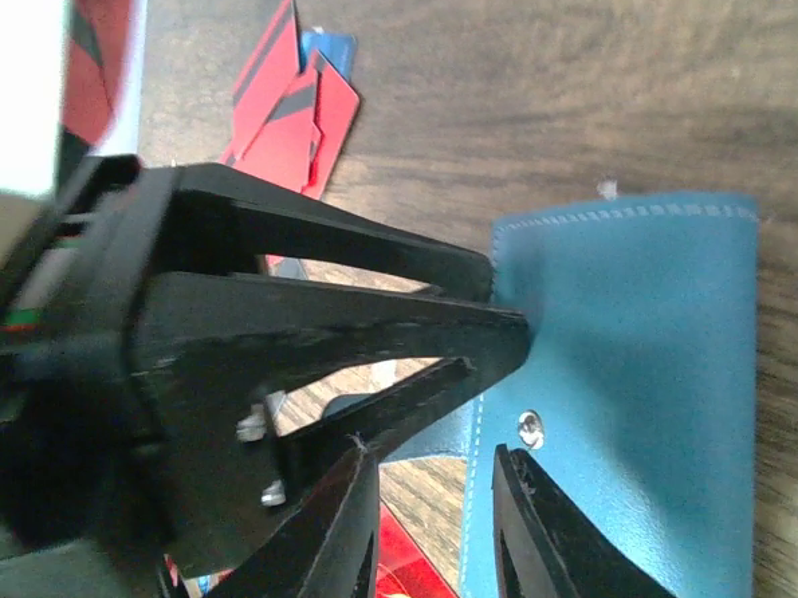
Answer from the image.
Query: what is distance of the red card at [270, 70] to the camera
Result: 0.287 m
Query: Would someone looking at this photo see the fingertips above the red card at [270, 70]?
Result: no
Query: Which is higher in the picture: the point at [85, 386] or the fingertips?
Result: the point at [85, 386]
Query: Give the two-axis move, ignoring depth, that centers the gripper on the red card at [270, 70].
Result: 0.091 m left, then 0.060 m up
